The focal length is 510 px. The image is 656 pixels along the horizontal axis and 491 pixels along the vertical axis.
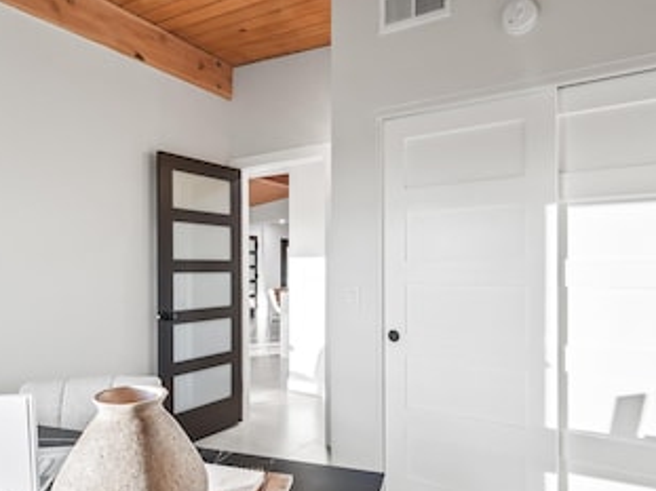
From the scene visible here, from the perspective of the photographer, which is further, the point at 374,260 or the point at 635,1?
the point at 374,260

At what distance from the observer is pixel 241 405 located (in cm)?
393

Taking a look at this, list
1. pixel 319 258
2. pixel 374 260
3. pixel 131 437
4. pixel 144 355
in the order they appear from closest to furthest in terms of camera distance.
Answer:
1. pixel 131 437
2. pixel 374 260
3. pixel 144 355
4. pixel 319 258

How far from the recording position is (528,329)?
227 cm

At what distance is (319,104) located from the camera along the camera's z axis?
11.7 feet

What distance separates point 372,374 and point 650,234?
1350mm

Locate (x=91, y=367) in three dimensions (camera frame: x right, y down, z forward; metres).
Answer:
(-1.35, 0.69, 2.78)

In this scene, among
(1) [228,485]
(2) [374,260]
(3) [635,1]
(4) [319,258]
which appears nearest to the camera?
(1) [228,485]

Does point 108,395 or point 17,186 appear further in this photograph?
point 17,186

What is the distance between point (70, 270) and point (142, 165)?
0.83 metres

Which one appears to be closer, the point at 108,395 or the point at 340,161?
the point at 108,395

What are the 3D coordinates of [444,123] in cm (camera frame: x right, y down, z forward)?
(53, -58, 249)

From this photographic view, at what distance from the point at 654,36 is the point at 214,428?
3363 mm

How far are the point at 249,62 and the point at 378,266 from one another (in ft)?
6.87

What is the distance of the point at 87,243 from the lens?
9.25 ft

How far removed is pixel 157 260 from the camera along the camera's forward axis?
3224 millimetres

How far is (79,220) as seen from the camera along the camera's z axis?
2770mm

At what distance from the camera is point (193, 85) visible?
3555mm

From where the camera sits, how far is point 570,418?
2216 mm

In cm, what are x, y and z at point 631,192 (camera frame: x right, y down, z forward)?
(117, -21, 212)

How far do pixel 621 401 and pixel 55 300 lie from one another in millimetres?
2679

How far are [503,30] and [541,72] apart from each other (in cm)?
27

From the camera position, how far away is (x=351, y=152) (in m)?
2.71
